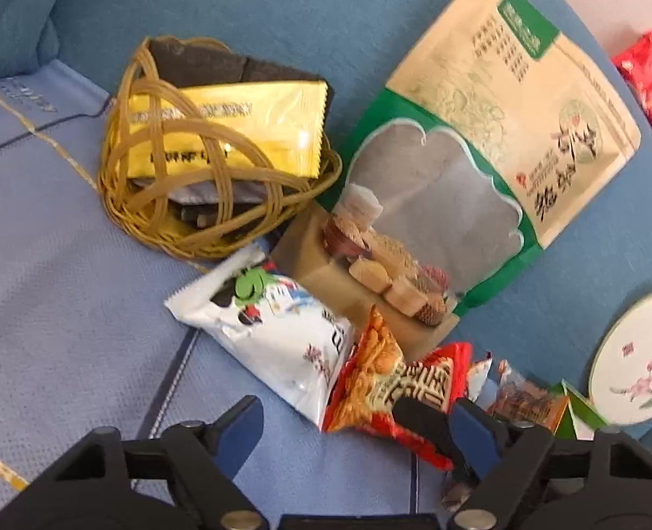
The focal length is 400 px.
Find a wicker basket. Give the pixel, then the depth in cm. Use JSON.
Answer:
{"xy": [207, 175], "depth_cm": 16.7}

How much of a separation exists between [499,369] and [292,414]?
198mm

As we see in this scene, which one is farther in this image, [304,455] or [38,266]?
[304,455]

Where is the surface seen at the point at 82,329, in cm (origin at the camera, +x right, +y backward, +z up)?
(-10.2, -14.1, -2.3)

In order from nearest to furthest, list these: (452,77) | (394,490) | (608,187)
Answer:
1. (394,490)
2. (452,77)
3. (608,187)

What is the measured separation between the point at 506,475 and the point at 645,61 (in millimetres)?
426

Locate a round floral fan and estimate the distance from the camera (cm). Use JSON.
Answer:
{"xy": [650, 354], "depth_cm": 33.6}

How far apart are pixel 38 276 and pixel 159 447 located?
110mm

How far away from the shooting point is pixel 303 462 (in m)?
0.174

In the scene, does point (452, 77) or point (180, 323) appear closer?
point (180, 323)

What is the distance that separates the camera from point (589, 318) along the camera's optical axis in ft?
1.111

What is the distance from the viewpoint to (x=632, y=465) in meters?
0.061

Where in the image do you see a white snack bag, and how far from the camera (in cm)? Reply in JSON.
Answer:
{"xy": [273, 334], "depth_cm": 18.2}

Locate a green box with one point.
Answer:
(577, 420)

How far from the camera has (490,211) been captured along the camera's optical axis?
0.238 metres

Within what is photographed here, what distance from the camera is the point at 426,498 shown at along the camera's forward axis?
0.688 ft

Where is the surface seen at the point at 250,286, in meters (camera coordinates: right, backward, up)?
(-0.038, -0.199, -0.010)

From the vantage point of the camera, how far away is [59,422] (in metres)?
0.110

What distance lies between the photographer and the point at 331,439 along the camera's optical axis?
0.196m

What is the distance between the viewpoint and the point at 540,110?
0.746 feet

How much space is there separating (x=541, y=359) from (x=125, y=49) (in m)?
0.476

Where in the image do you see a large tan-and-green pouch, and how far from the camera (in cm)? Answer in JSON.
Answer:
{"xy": [474, 158], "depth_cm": 22.4}
